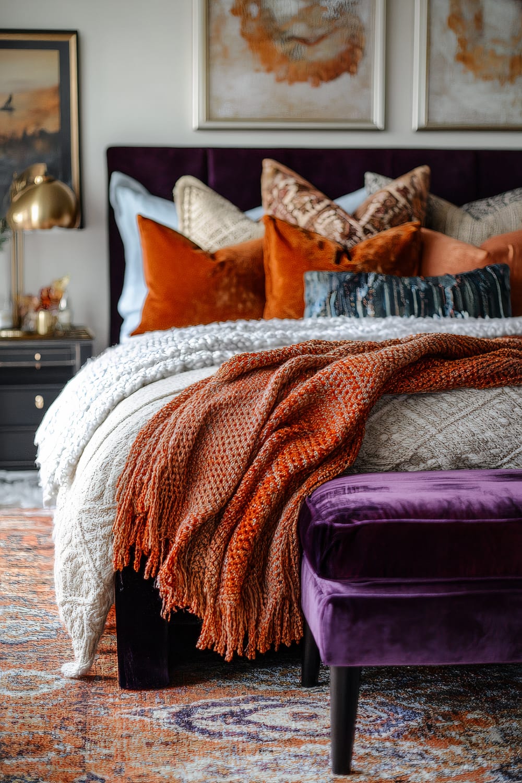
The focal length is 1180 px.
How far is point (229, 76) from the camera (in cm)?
370.1
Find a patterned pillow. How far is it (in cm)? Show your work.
Pixel: (409, 295)
Edge pixels: (304, 295), (508, 294)
Size in pixels = sqrt((508 - 304)^2 + (295 - 294)^2) = 204 px
Real size ≈ 51.4 cm
Distance from the camera = focal length * real size / size in pixels = 1180 * 51.4 / 204 = 297.3 cm
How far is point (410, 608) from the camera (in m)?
2.061
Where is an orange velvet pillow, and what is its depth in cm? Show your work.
Pixel: (329, 258)
Edge pixels: (264, 271), (419, 244)
Size in pixels = sqrt((419 - 264)^2 + (271 - 244)^2) = 157 px
Real size ≈ 42.0 cm
Distance from the camera = focal length * real size / size in pixels = 1180 * 42.0 / 157 = 315.7 cm
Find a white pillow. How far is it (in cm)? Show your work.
Pixel: (129, 234)
Edge pixels: (123, 341), (137, 181)
Size in pixels = sqrt((137 - 123)^2 + (341 - 181)^2) = 161 px
Real size ≈ 48.5 cm
Distance from the camera = focal length * real size / size in pixels = 1180 * 48.5 / 161 = 355.5 cm
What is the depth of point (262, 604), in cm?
220.5
